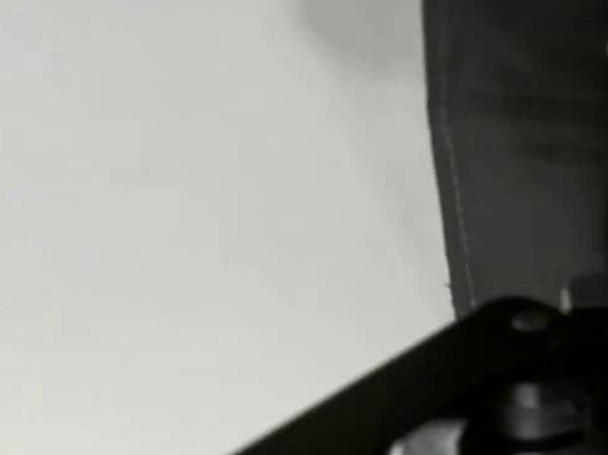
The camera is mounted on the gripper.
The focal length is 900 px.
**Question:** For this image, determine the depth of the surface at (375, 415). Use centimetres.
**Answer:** 10.3 cm

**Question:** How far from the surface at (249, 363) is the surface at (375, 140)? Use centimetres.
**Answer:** 24.3 cm

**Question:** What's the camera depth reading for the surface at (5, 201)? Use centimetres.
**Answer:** 59.6 cm

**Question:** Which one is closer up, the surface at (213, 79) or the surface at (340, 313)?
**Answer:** The surface at (213, 79)

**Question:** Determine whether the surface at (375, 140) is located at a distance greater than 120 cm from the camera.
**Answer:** No

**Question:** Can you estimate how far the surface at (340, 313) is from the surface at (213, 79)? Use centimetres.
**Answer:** 26.5 cm

